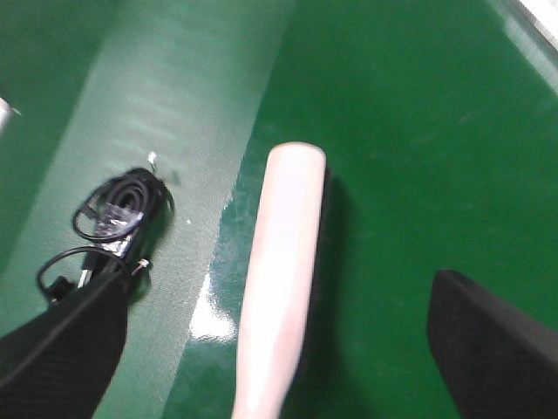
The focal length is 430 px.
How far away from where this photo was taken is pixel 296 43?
1.210 ft

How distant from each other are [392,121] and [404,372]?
0.593ft

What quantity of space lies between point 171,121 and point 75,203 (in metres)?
0.099

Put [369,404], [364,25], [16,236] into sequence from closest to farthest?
[369,404], [16,236], [364,25]

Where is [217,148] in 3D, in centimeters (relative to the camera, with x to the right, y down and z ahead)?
(-5.0, -3.7, 34.2)

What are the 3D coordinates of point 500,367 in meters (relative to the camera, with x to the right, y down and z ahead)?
(0.044, 0.034, 0.086)

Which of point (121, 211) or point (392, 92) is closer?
point (121, 211)

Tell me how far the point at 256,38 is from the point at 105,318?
319 millimetres

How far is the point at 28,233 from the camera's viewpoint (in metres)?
0.335

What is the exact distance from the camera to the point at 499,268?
295 millimetres

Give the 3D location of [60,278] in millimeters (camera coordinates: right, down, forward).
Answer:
(-159, 60, 314)

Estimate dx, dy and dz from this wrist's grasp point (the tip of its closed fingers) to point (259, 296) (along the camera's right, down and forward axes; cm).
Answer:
(-1.2, 2.9, 13.2)

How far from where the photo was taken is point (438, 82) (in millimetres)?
345

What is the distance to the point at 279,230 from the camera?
0.847 ft

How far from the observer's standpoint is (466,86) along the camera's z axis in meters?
0.342

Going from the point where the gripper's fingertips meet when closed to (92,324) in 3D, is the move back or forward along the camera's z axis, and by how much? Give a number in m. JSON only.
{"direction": "back", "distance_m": 0.026}

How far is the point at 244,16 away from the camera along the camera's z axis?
38.3cm

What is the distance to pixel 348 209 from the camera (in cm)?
31.7

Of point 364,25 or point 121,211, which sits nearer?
point 121,211

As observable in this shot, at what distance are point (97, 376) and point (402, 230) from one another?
0.245 metres

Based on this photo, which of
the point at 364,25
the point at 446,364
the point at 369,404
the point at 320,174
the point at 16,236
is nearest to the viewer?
the point at 446,364

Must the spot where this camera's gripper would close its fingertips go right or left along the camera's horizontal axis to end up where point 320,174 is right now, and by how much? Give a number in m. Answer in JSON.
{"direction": "right", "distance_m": 0.025}

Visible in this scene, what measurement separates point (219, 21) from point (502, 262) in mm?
299

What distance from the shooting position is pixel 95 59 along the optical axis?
380mm

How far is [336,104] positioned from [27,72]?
271 millimetres

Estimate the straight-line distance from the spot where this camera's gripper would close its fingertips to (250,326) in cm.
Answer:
16.1

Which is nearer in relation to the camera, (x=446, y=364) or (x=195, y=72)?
(x=446, y=364)
